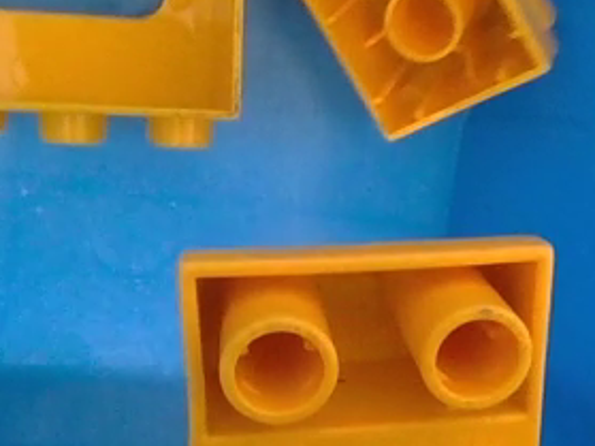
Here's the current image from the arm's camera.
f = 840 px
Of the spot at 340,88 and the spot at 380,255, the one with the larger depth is the spot at 340,88.
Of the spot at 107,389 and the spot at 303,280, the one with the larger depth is the spot at 107,389.
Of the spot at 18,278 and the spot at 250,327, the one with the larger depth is the spot at 18,278.
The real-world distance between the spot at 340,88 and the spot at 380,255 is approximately 97mm.
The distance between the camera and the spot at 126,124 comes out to 153mm.
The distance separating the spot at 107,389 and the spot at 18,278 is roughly 27mm.
